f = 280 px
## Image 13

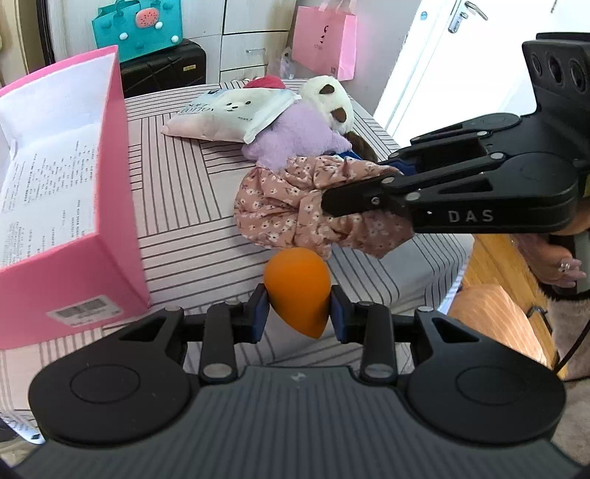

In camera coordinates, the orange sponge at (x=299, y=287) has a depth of 13.8 centimetres.
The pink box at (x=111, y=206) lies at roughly 13.3 centimetres from the camera.
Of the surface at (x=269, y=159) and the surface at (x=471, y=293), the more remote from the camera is the surface at (x=471, y=293).
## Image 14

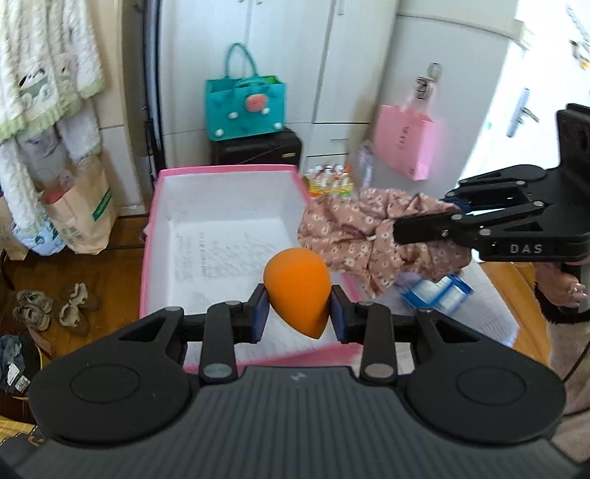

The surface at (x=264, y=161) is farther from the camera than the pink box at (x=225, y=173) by 63.5 centimetres.
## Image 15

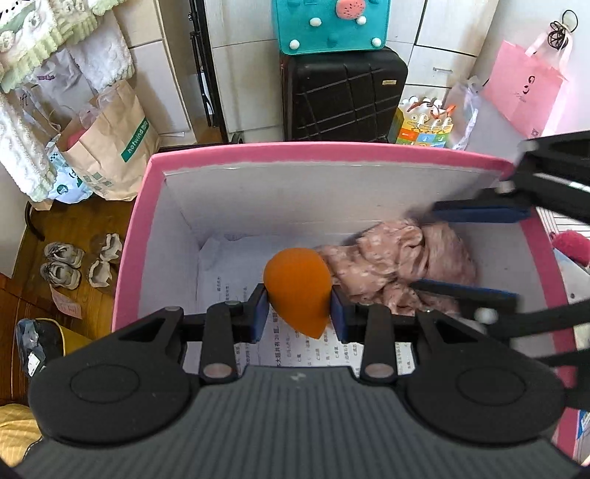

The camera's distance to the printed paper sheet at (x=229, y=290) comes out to 19.1 centimetres.
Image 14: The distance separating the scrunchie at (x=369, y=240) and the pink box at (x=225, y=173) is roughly 27.1 centimetres.
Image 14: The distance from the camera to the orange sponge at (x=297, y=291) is 14.0 centimetres.
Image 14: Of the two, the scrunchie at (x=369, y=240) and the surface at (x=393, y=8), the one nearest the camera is the scrunchie at (x=369, y=240).
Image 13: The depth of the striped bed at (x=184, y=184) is 26.0 centimetres.
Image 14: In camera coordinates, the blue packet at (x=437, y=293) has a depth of 39.0 centimetres.
